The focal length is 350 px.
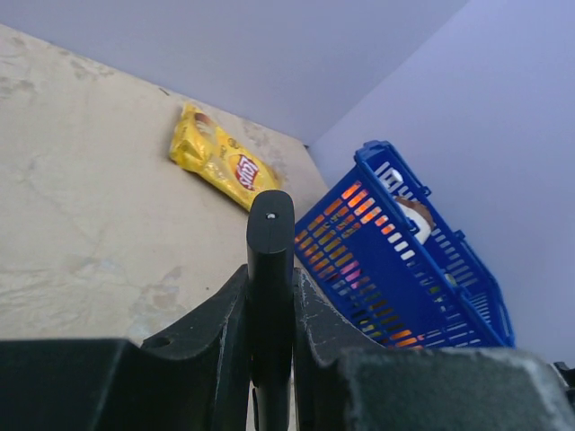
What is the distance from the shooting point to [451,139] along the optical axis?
0.804m

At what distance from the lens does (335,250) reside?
1.932ft

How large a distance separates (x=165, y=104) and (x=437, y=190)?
61.4cm

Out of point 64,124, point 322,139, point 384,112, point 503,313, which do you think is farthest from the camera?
point 322,139

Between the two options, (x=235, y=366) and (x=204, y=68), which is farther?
(x=204, y=68)

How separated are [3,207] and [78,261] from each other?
0.081 meters

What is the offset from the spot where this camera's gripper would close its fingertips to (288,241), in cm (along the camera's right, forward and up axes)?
(0.7, -4.8, 1.8)

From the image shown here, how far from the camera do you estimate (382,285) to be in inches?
22.22

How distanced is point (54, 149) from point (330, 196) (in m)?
0.375

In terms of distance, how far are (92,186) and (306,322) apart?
0.399m

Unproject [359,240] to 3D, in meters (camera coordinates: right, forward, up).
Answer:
(0.106, 0.561, -0.035)

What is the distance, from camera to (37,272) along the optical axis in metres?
0.312

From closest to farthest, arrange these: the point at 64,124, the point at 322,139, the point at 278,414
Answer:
the point at 278,414
the point at 64,124
the point at 322,139

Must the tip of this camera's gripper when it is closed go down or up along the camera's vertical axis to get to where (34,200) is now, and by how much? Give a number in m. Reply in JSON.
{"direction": "up", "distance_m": 0.042}

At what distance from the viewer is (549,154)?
0.691 m

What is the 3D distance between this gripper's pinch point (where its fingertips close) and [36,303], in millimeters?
264

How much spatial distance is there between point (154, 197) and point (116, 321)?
184mm

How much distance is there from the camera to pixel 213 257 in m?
0.481

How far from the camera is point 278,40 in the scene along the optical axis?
666mm

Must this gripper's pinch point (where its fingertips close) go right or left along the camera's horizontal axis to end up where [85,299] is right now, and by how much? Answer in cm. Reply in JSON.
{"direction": "left", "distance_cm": 18.8}

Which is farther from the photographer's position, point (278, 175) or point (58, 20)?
point (278, 175)

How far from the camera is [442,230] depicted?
74.7 cm

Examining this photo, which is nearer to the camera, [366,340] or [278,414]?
[366,340]

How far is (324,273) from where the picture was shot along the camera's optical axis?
0.615 metres

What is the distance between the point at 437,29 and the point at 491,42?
13.4cm

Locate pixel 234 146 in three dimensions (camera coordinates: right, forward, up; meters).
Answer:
(-0.108, 0.649, 0.133)

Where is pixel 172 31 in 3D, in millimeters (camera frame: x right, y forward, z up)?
(-195, 559, 301)
